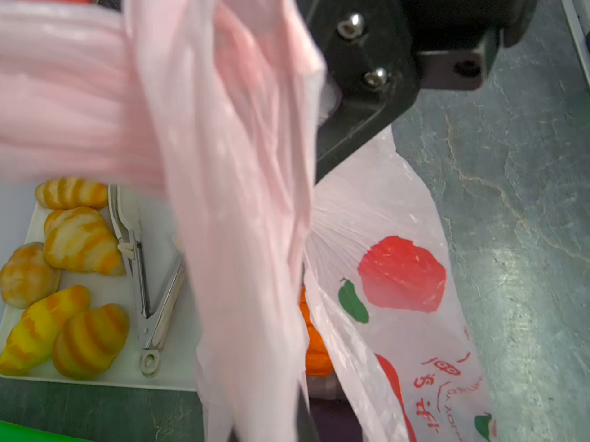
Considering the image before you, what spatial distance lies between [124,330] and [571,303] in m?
0.456

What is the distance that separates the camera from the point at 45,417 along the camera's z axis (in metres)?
0.345

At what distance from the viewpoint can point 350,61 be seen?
92 mm

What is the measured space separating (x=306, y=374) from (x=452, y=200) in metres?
0.230

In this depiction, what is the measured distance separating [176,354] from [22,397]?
0.709ft

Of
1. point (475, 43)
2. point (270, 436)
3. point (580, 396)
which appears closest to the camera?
point (270, 436)

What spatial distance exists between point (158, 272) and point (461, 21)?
0.369 meters

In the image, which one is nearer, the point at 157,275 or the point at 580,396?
the point at 580,396

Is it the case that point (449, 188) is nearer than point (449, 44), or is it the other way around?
point (449, 44)

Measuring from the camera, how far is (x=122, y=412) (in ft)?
1.097

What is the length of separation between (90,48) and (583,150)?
0.449m

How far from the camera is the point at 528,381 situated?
293 millimetres

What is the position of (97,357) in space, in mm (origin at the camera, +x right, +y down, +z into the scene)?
(-220, 142, 324)

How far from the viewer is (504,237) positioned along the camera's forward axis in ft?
1.081

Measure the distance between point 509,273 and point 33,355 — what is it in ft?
1.740

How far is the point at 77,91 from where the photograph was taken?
0.146 feet

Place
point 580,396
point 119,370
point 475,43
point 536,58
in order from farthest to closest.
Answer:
point 536,58 > point 119,370 > point 580,396 > point 475,43

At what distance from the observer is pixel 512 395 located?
0.957 ft

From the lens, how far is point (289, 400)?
67 millimetres

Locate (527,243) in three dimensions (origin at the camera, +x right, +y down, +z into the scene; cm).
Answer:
(22.7, 2.0, 32.5)

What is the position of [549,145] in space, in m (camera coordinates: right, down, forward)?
(0.270, -0.077, 0.349)

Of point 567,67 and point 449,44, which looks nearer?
point 449,44

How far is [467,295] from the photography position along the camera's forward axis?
0.319m
